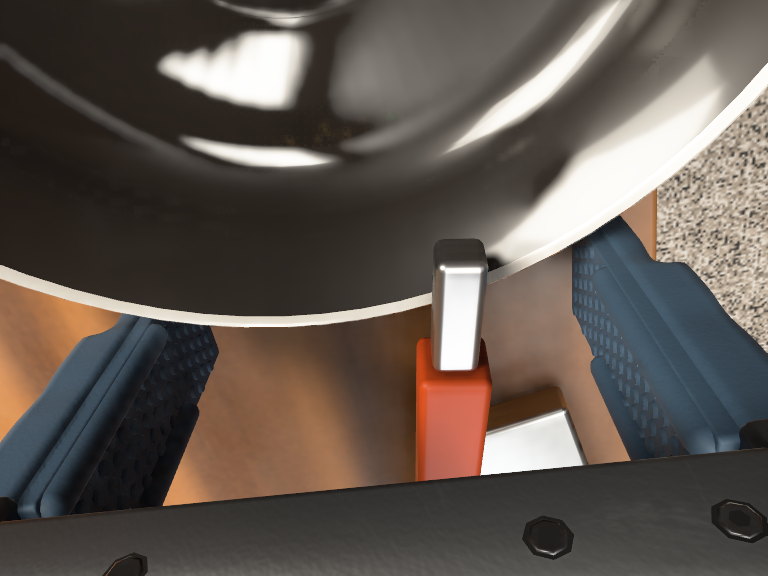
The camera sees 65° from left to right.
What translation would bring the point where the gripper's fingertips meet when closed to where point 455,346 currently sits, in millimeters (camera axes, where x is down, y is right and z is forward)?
(12, 15, -29)

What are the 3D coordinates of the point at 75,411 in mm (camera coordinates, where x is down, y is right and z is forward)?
(21, -54, 104)

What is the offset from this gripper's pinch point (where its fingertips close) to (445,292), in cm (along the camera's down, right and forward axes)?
(0.1, 1.2, -3.9)

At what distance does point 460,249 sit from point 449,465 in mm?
60

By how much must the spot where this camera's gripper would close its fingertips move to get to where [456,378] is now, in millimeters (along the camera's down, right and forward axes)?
(20, 16, -24)

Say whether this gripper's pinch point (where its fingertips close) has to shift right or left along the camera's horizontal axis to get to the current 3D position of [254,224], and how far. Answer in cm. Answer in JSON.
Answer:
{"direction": "left", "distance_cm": 2.9}

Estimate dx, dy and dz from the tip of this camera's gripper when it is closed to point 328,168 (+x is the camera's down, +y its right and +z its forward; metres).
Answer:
(-0.028, -0.013, -0.013)

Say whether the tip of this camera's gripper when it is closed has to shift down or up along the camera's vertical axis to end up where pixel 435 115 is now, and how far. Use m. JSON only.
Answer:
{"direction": "up", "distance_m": 0.039}

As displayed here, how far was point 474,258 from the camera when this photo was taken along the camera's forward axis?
112mm

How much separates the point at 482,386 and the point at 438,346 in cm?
1.4

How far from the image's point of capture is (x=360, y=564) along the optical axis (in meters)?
0.06

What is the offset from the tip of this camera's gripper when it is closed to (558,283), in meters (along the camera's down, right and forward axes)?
(-0.001, 0.049, 0.015)

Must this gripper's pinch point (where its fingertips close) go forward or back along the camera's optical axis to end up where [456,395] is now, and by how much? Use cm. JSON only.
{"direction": "back", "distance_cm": 2.4}

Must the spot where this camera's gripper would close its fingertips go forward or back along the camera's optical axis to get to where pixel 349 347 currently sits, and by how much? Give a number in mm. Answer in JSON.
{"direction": "forward", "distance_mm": 27}

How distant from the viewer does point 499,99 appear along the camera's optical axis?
0.435ft

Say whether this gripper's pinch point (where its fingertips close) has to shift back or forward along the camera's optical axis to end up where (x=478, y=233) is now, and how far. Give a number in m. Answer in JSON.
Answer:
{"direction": "back", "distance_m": 0.023}

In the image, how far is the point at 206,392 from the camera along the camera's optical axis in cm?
19.0

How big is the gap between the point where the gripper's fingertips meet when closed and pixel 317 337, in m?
0.04

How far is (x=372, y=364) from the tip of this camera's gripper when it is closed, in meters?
0.04
